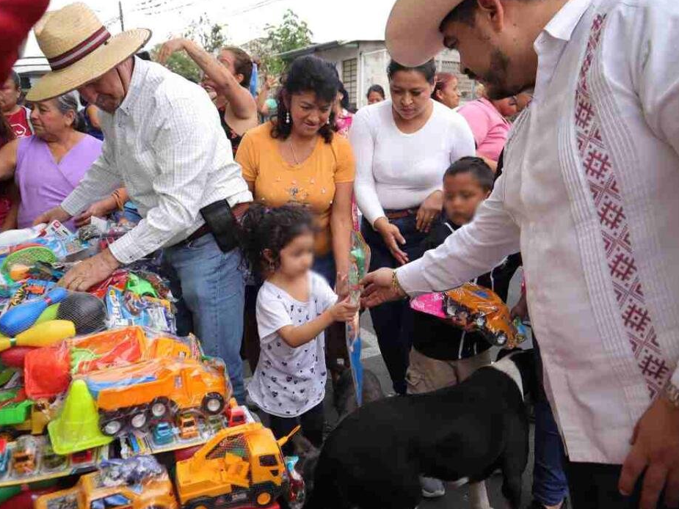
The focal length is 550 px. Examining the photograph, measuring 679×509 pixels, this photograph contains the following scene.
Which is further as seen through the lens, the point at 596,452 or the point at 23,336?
the point at 23,336

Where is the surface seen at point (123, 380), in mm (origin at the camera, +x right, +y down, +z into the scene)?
(-591, 345, 1486)

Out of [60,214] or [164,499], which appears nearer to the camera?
[164,499]

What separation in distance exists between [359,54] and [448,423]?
2459 centimetres

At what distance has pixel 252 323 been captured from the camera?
3.29 metres

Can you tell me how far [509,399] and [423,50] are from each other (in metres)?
1.41

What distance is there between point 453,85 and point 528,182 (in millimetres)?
4944

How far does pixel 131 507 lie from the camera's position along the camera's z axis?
1318 millimetres

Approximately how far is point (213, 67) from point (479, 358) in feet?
8.36

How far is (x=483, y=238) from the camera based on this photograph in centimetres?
175

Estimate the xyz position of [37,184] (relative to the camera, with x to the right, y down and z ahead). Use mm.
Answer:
(-1665, -386, 3017)

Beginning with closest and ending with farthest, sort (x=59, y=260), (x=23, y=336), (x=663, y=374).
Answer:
(x=663, y=374) < (x=23, y=336) < (x=59, y=260)

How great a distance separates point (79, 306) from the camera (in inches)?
75.7

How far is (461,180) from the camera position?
2.76 m

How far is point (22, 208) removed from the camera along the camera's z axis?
3.14m

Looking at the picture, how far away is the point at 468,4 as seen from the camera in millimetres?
1340

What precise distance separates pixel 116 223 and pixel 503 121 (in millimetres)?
3004

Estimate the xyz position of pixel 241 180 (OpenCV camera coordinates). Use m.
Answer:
(-0.47, -0.35, 2.61)

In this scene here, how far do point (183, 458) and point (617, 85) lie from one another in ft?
4.51

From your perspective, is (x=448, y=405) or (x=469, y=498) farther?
(x=469, y=498)

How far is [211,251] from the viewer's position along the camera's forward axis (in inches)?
98.5

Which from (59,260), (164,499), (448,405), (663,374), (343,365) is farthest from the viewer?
(343,365)

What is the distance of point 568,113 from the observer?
1087 millimetres
